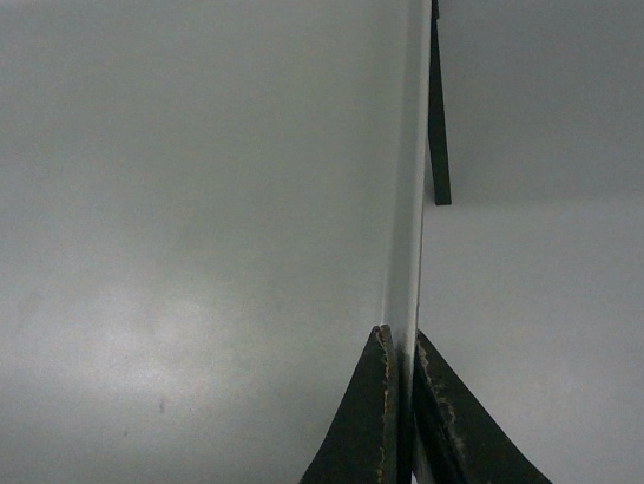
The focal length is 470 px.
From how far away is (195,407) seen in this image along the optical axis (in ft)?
0.367

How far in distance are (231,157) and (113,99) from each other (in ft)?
0.184

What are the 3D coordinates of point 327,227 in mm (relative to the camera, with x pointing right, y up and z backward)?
(2, 4, -124)

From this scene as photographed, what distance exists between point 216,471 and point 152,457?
0.016m

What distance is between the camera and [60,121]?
168 mm

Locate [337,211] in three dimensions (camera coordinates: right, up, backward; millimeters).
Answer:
(4, 8, -125)

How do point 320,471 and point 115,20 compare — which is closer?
point 320,471

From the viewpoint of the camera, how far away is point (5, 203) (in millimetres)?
159

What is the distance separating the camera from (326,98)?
0.474 feet

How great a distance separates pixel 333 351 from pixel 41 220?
10.4 cm

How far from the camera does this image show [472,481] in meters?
0.061

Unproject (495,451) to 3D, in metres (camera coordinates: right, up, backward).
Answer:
(0.024, -0.029, -0.065)

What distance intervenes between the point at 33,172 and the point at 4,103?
4.2 centimetres

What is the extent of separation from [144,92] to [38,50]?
2.42 inches

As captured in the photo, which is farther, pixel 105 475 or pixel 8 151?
pixel 8 151

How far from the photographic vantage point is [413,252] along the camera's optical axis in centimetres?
9.9

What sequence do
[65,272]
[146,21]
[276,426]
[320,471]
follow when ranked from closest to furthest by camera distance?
1. [320,471]
2. [276,426]
3. [65,272]
4. [146,21]

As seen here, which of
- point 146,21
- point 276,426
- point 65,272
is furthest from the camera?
point 146,21

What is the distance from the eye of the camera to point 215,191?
13.8 centimetres

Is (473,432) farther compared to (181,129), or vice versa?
(181,129)

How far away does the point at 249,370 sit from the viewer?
0.366 ft

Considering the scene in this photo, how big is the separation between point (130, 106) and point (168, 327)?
83 millimetres

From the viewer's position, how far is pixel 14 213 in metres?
0.155
